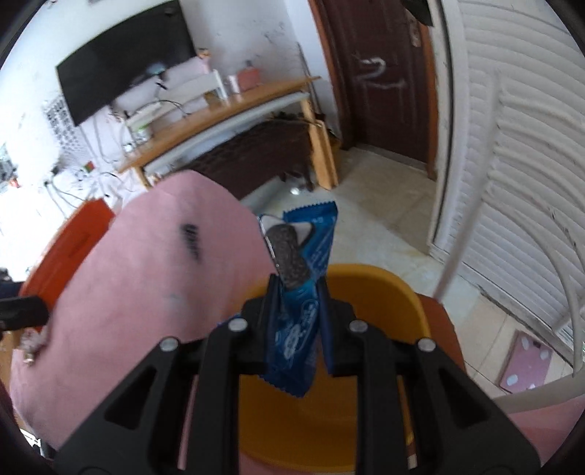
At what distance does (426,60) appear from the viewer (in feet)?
2.712

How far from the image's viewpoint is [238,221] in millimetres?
323

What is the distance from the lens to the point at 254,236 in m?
0.347

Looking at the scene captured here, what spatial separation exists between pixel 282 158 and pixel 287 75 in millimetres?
972

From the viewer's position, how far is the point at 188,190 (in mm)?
260

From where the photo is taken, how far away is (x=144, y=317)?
122 mm

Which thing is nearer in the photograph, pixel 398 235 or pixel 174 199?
pixel 174 199

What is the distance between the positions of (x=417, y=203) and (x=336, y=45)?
1.345 metres

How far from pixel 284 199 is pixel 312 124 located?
55.2 cm

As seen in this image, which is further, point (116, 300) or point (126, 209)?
point (126, 209)

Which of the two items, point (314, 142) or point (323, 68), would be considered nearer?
point (314, 142)

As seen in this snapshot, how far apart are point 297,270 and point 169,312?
9.8cm

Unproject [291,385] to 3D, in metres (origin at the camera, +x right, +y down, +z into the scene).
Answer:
(-0.002, 0.073, 0.087)

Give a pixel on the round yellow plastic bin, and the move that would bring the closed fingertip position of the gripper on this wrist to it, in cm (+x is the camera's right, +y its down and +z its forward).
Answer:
[372,289], offset (8.6, 3.1, 11.3)

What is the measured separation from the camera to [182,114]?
129.4 cm

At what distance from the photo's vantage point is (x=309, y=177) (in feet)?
4.889

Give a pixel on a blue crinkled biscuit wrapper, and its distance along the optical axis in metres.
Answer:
[305,251], 0.111 metres

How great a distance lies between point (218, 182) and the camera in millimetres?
1032

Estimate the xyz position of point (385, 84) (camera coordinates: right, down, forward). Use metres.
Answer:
(0.620, -1.014, 1.236)
